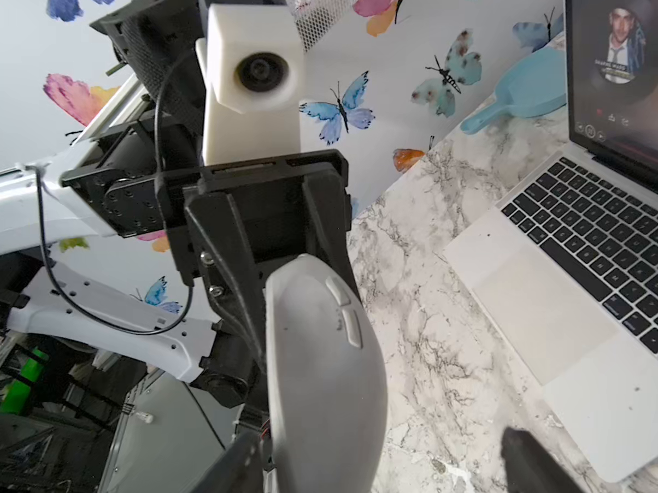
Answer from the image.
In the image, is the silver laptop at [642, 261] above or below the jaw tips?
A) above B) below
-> A
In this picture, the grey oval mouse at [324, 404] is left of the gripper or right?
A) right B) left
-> B
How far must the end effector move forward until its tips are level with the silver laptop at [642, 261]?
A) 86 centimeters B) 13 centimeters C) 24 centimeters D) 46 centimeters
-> C
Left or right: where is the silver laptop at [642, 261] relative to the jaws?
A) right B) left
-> A
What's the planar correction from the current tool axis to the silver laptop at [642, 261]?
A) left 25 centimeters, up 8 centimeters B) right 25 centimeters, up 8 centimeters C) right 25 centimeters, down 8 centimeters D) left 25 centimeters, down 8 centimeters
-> C
